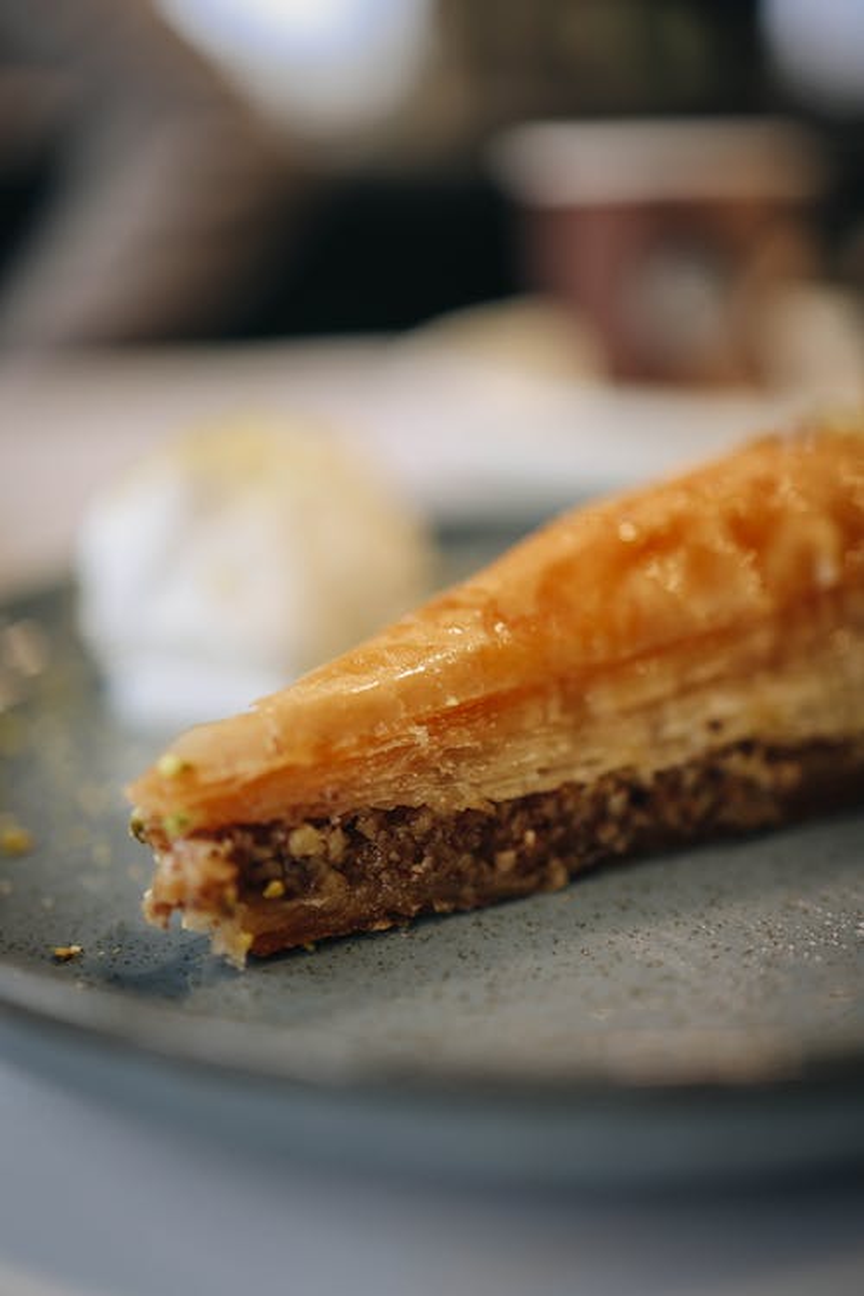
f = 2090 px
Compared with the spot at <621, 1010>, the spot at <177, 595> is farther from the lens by 9.1 centimetres.
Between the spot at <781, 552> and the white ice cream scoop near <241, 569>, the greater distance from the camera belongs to the white ice cream scoop near <241, 569>.
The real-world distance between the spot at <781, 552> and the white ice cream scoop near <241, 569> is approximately 8.5 centimetres.
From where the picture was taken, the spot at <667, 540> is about 23.8 centimetres away.
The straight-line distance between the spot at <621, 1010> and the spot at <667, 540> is 6.1 centimetres.
